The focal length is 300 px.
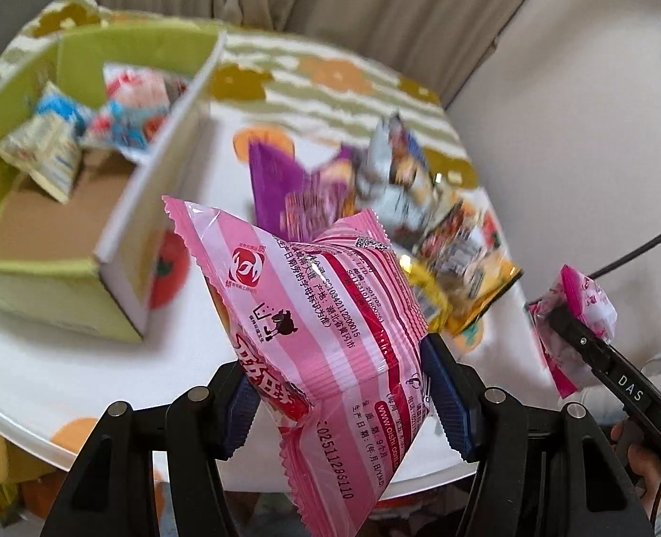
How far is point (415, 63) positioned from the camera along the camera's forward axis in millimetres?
1162

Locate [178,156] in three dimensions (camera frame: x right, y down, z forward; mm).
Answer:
(-126, -91, 206)

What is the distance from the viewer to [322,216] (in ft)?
0.75

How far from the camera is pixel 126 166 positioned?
0.838ft

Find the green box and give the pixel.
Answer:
(36,276)

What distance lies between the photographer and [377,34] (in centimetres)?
104.5

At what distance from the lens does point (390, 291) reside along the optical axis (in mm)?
112

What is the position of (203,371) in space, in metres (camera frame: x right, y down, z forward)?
(-0.100, 0.081, 0.207)

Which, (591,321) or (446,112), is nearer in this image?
(591,321)

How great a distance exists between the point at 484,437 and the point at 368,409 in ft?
0.13

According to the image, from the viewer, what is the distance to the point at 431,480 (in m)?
0.20

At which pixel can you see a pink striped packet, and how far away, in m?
(319, 333), 0.093 m

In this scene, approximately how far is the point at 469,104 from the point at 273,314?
4.730 feet

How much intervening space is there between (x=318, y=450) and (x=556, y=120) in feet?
3.65

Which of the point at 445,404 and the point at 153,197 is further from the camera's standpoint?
the point at 153,197

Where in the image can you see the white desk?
[61, 377]

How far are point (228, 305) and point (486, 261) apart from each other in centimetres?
27.6

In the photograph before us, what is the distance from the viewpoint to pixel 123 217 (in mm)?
118

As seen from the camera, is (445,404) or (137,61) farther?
(137,61)

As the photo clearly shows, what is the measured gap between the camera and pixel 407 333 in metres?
0.11
